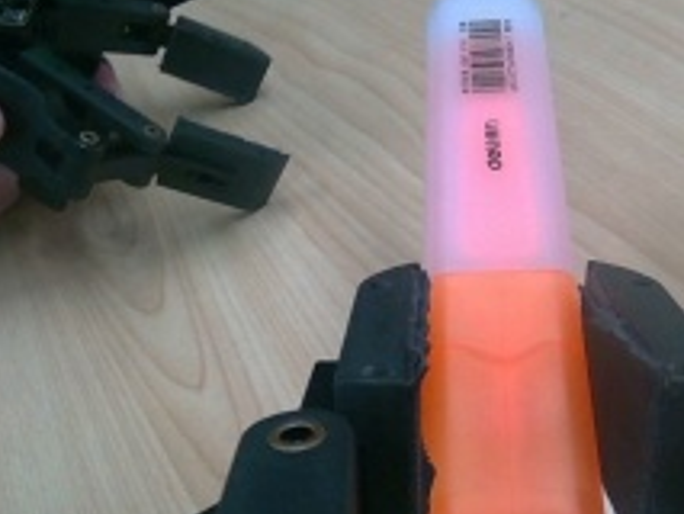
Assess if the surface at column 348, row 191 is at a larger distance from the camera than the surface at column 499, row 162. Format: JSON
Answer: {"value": true}
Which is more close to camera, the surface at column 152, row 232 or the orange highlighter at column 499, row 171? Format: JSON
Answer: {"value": "orange highlighter at column 499, row 171"}
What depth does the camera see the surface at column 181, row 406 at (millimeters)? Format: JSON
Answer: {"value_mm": 209}
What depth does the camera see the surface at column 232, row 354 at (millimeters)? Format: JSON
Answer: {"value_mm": 218}
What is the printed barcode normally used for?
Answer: It is normally scanned to identify a product, such as at a checkout.
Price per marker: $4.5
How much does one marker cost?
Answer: One marker costs $4.5.
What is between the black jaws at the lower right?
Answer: It is an orange highlighter with a translucent cap.
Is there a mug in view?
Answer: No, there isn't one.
